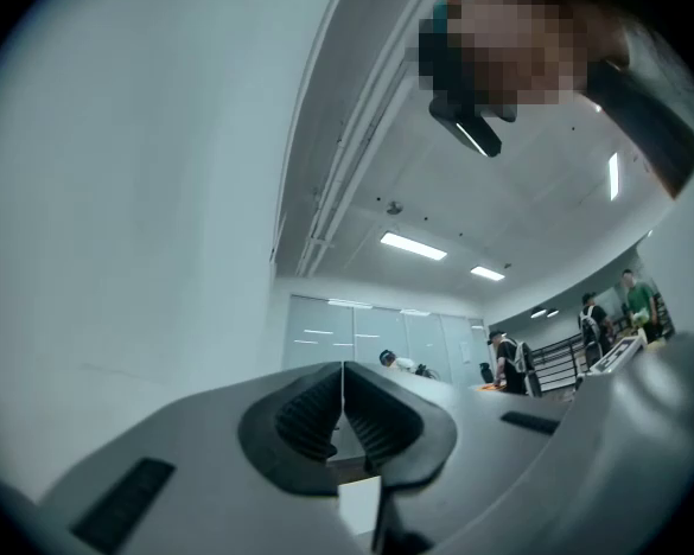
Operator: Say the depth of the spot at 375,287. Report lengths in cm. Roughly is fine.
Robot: 328 cm.
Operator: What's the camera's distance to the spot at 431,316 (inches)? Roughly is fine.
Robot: 139 in.
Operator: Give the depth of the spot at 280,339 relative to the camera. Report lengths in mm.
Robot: 2222 mm.
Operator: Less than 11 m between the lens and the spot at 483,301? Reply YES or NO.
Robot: YES.
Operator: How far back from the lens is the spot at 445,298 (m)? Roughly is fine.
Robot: 3.99 m.
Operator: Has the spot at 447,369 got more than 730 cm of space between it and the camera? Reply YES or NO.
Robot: NO.
